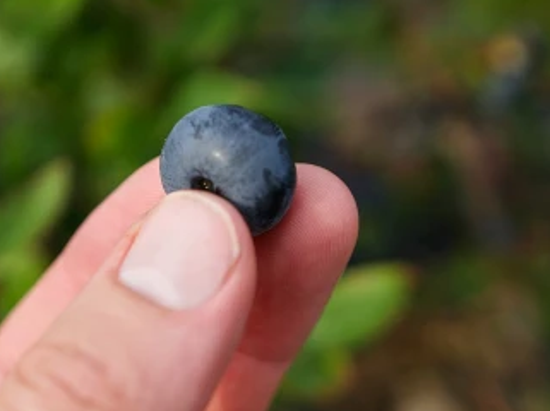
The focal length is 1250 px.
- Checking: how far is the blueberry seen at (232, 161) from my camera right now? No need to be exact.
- 14 centimeters
